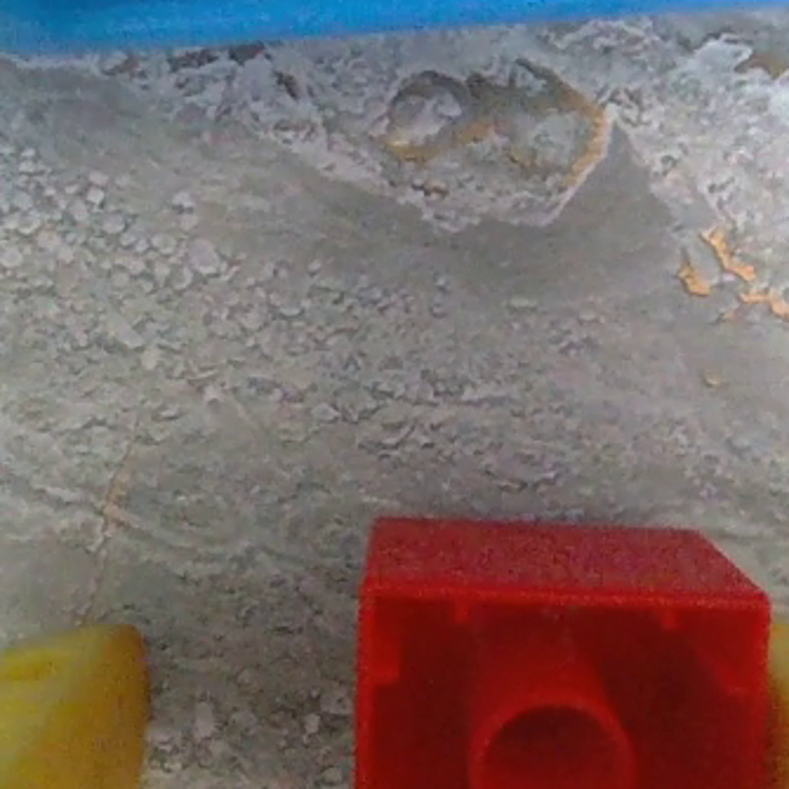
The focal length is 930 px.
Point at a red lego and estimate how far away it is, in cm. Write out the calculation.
Pixel: (566, 677)
Edge pixels: (359, 702), (764, 717)
Apparent size = sqrt((764 - 359)^2 + (717 - 702)^2) = 405 px
Physical size: about 3.1 cm
Depth = focal length * physical size / apparent size = 930 * 3.1 / 405 = 7.1 cm
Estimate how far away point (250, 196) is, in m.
0.092
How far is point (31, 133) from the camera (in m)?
0.091
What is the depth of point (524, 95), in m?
0.091
